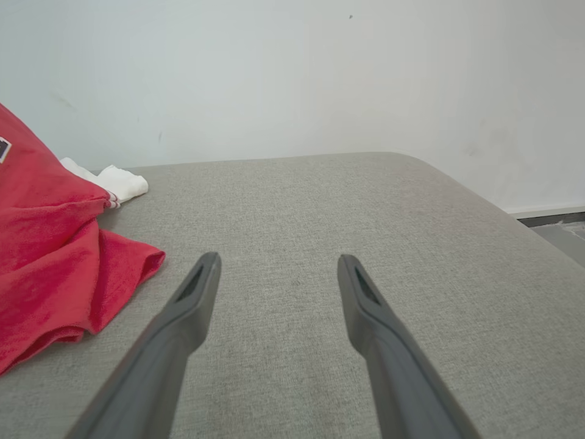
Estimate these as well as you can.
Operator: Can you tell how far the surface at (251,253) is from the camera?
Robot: 247 millimeters from the camera.
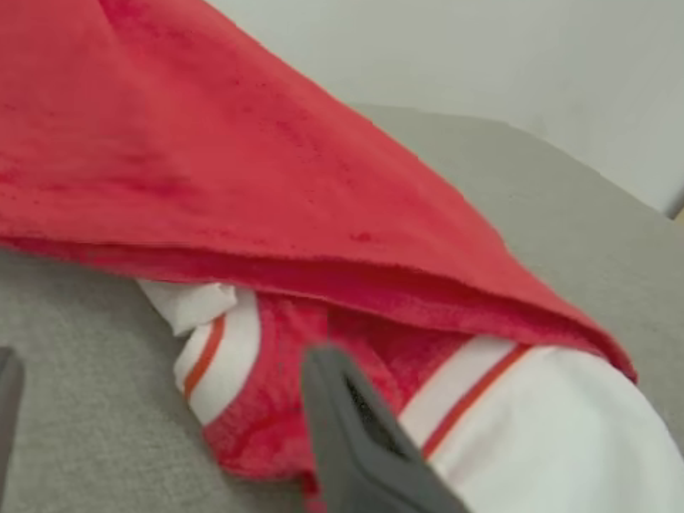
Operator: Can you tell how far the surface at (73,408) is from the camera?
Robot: 177 millimeters from the camera.
